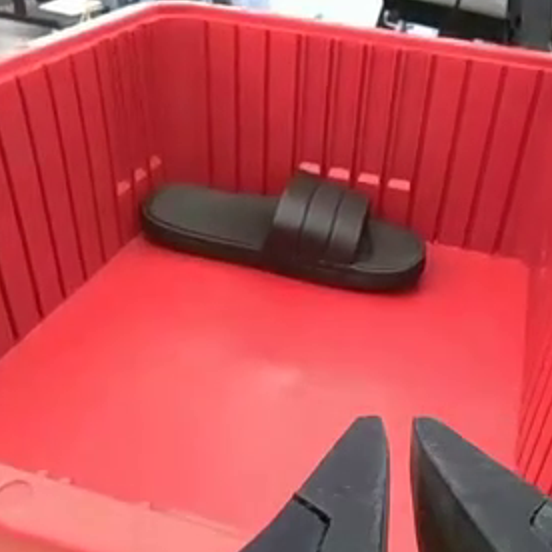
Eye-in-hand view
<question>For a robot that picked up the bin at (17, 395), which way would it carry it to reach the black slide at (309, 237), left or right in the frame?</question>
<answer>right</answer>
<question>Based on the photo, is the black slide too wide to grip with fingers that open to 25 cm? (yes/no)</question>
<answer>no</answer>
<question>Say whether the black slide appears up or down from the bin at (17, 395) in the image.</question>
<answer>up</answer>
